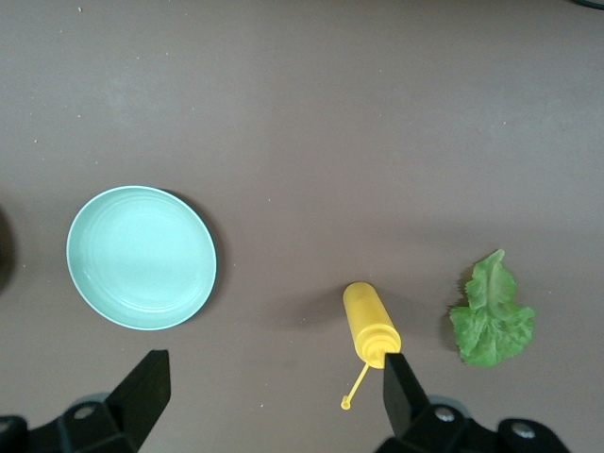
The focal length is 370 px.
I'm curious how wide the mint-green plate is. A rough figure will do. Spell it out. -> eight inches
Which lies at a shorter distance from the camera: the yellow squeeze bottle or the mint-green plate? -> the yellow squeeze bottle
